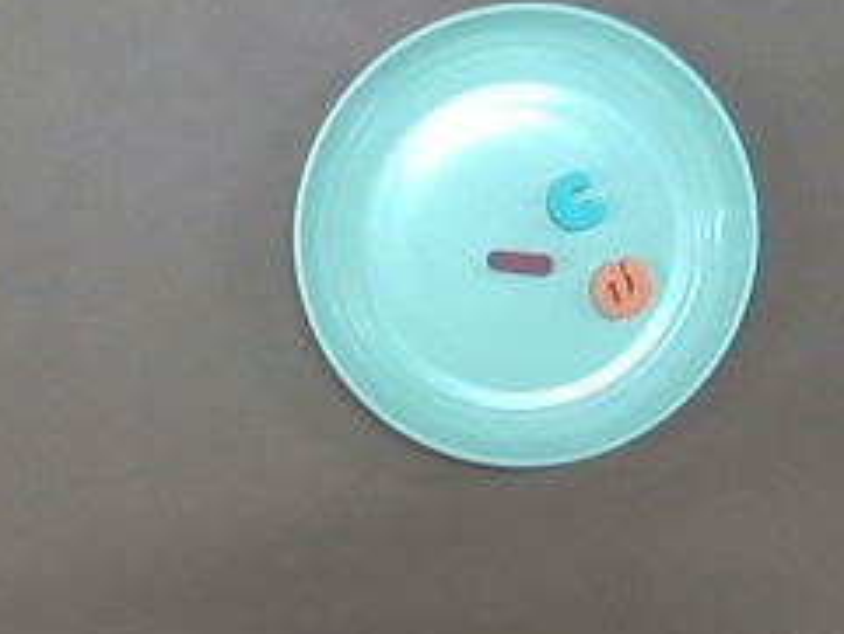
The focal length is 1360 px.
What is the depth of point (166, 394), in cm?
60.9
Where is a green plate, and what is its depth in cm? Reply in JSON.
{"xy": [485, 355], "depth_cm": 59.7}
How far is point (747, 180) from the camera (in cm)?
56.8
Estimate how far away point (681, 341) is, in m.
0.59
